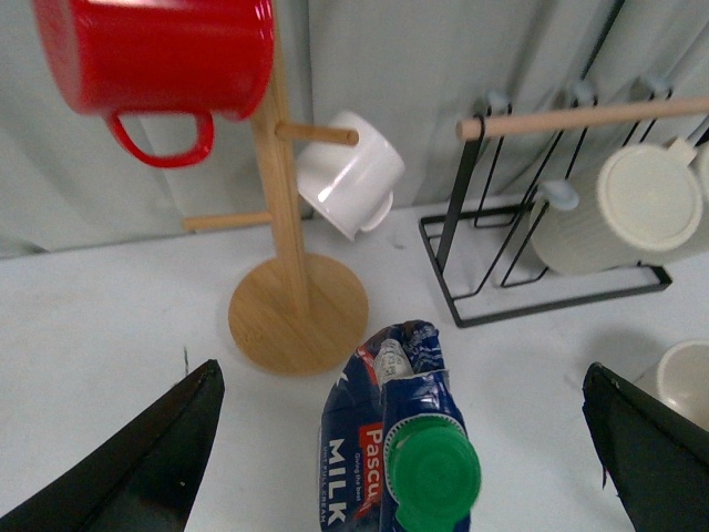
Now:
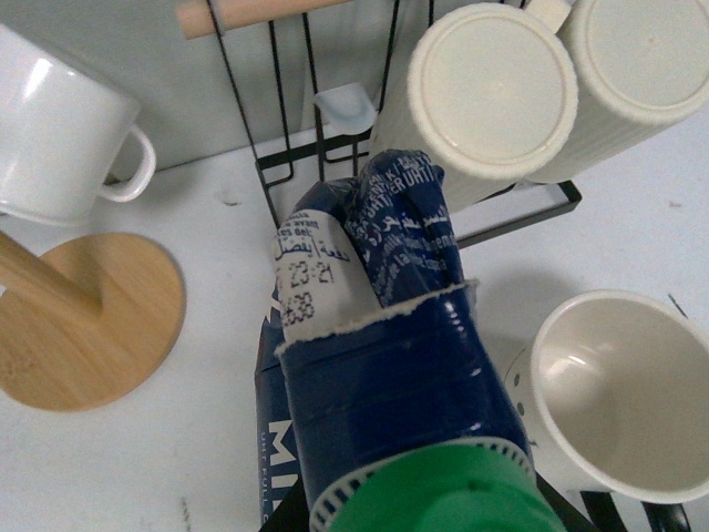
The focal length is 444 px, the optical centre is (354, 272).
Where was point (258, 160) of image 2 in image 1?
[422, 218]
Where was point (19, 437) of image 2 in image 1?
[247, 388]
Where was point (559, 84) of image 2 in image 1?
[690, 198]
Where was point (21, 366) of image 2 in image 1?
[254, 337]
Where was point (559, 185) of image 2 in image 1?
[653, 270]
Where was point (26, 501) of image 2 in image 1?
[254, 434]
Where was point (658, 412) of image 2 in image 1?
out of view
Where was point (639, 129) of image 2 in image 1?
out of view
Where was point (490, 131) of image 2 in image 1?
[645, 220]
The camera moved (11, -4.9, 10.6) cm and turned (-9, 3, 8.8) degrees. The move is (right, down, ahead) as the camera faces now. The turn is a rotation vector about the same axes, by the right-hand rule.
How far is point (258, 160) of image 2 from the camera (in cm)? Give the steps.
Same point in image 1: (422, 218)
Lens distortion: small
With the camera's turn undone = (422, 218) rotated by (9, -3, -8.8) degrees = (386, 138)
Disparity in x = 386 - 258 = 128 px
Pixels from centre = 386 - 354 = 32 px
Depth = (focal length * move right - pixels from centre * move ahead) / disparity = (444 * 11 - 32 * 10.6) / 128 = (4884 - 339.2) / 128 = 4544.8 / 128 = 35.5 cm
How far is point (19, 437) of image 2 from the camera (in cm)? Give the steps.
Same point in image 1: (247, 388)
Lens distortion: small
With the camera's turn undone = (247, 388) rotated by (9, -3, -8.8) degrees = (239, 333)
Disparity in x = 239 - 19 = 220 px
Pixels from centre = 239 - 354 = -115 px
Depth = (focal length * move right - pixels from centre * move ahead) / disparity = (444 * 11 - (-115) * 10.6) / 220 = (4884 - (-1219)) / 220 = 6103 / 220 = 27.7 cm
